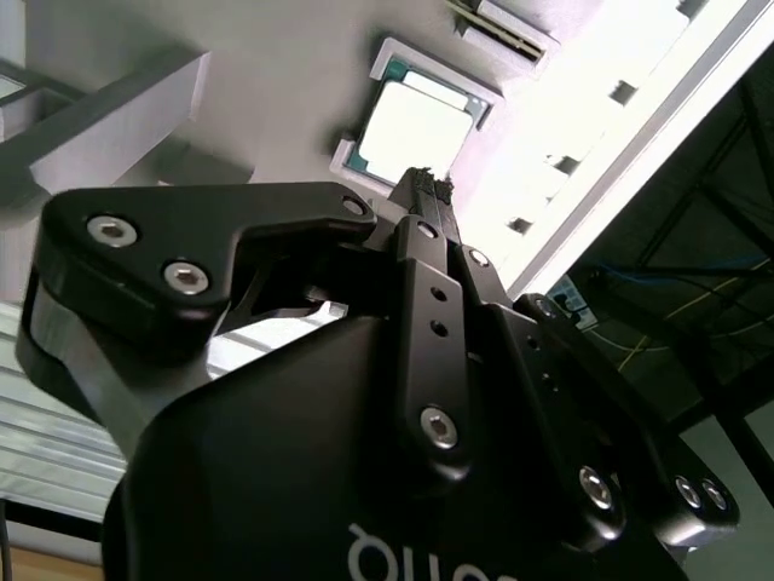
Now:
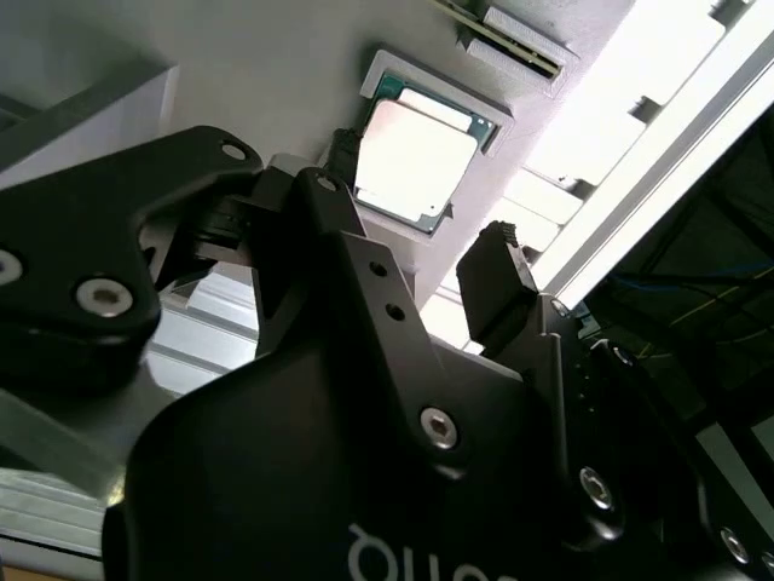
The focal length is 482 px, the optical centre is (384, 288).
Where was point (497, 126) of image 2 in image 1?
[490, 105]
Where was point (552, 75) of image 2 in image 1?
[536, 58]
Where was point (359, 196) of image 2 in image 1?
[367, 168]
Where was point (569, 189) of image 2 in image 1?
[555, 165]
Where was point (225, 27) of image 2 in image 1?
[252, 17]
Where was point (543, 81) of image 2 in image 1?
[529, 64]
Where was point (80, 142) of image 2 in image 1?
[135, 112]
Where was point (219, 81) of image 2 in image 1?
[245, 66]
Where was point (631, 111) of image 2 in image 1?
[611, 94]
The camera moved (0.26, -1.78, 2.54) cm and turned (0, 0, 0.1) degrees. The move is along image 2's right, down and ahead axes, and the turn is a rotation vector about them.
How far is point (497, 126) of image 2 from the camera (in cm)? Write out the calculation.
Same point in image 1: (490, 105)
Lens distortion: small
Corrected for the turn = (490, 105) rotated by (0, 0, -0.1) degrees = (490, 105)
Parallax in y = 105 - 126 = -21 px
Pixels from centre = 105 - 288 = -183 px
Depth = (focal length × move down - pixels from centre × move ahead) / parallax = (482 × (-1.78) - (-183) × 2.54) / (-21) = (-857.96 - (-464.82)) / (-21) = -393.14 / (-21) = 18.7 cm
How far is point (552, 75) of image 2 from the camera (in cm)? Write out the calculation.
Same point in image 1: (536, 58)
Lens distortion: small
Corrected for the turn = (536, 58) rotated by (0, 0, -0.1) degrees = (536, 58)
Parallax in y = 58 - 75 = -17 px
Pixels from centre = 58 - 288 = -230 px
Depth = (focal length × move down - pixels from centre × move ahead) / parallax = (482 × (-1.78) - (-230) × 2.54) / (-17) = (-857.96 - (-584.2)) / (-17) = -273.76 / (-17) = 16.1 cm
